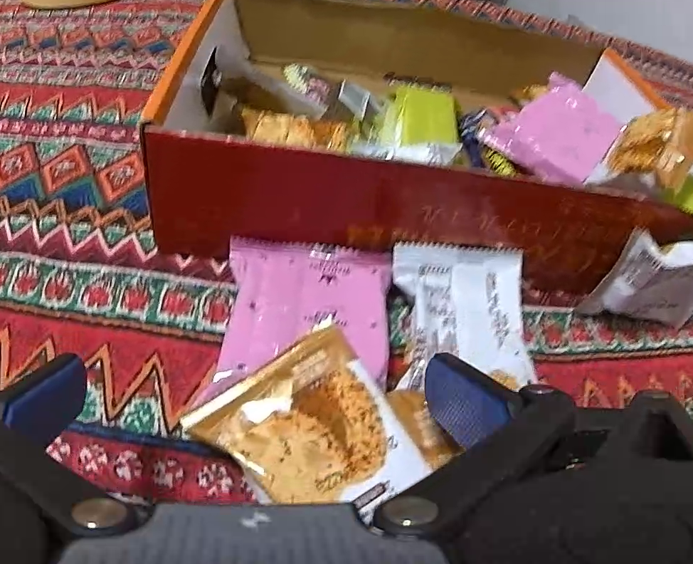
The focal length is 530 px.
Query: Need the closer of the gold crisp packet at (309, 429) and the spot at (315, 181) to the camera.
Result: The gold crisp packet at (309, 429).
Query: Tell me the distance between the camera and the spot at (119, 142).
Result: Approx. 29.9 centimetres.
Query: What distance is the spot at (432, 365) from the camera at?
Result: Approx. 14.5 centimetres.
